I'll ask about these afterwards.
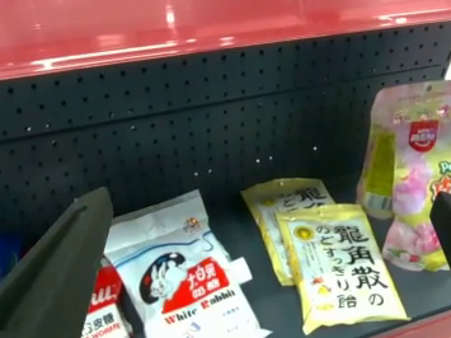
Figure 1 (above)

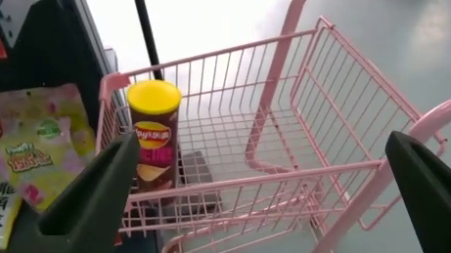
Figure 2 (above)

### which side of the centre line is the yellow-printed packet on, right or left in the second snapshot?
left

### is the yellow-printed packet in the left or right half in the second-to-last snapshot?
right

